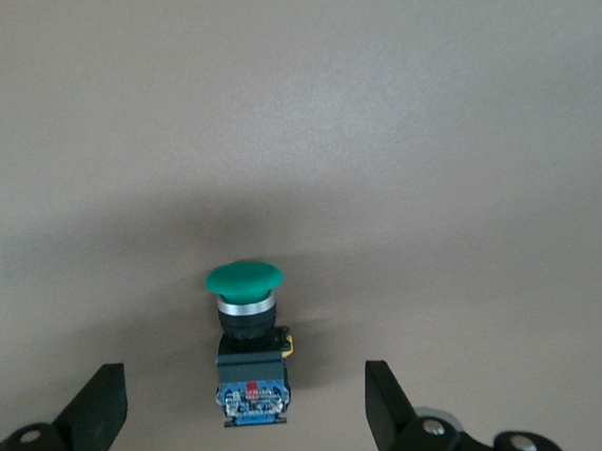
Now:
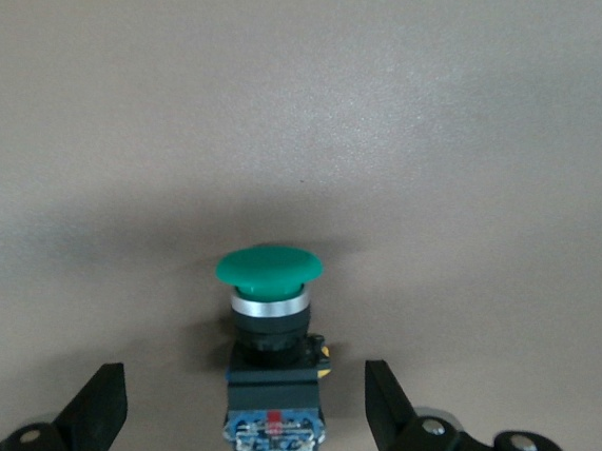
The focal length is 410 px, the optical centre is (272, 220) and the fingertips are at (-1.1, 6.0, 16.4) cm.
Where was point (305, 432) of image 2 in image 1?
[274, 397]
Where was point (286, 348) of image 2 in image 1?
[258, 337]
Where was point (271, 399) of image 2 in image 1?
[249, 374]
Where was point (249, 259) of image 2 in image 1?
[228, 273]
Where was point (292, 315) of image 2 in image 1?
[262, 313]
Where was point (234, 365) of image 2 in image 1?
[221, 350]
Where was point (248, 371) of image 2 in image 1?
[231, 354]
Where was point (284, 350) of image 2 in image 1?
[256, 338]
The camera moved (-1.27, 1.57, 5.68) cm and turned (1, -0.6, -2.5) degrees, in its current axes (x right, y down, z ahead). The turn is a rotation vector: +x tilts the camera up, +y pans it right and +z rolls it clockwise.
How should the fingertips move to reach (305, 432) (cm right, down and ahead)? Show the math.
Match in image 1: (274, 397)
Lens distortion: small
Corrected for the turn = (274, 397) rotated by (-1, 0.6, 2.5) degrees = (270, 406)
Disparity in x = 270 - 305 = -35 px
Pixels from centre = 270 - 272 = -2 px
Depth = (focal length * move right - pixels from centre * move ahead) / disparity = (410 * (-1.27) - (-2) * 5.68) / (-35) = (-520.7 - (-11.36)) / (-35) = -509.34 / (-35) = 14.6 cm
Right of the camera = (x - centre x) * depth / focal length = (305 - 272) * 14.6 / 410 = 1.2 cm
Down from the camera = (y - centre y) * depth / focal length = (432 - 220) * 14.6 / 410 = 7.5 cm
Offset = (right, down, depth) - fingertips = (1.2, 7.5, 14.6) - (-1.1, 6.0, 16.4) = (2.3, 1.5, -1.8) cm
Would the fingertips close on that exact spot? maybe
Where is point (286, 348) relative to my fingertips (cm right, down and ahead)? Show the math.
Match in image 1: (258, 337)
Lens distortion: small
Corrected for the turn = (258, 337) rotated by (-1, 0.6, 2.5) degrees = (257, 344)
Disparity in x = 257 - 286 = -29 px
Pixels from centre = 257 - 272 = -15 px
Depth = (focal length * move right - pixels from centre * move ahead) / disparity = (410 * (-1.27) - (-15) * 5.68) / (-29) = (-520.7 - (-85.2)) / (-29) = -435.5 / (-29) = 15.0 cm
Right of the camera = (x - centre x) * depth / focal length = (286 - 272) * 15.0 / 410 = 0.5 cm
Down from the camera = (y - centre y) * depth / focal length = (348 - 220) * 15.0 / 410 = 4.7 cm
Offset = (right, down, depth) - fingertips = (0.5, 4.7, 15.0) - (-1.1, 6.0, 16.4) = (1.6, -1.3, -1.4) cm
Would the fingertips close on that exact spot? maybe
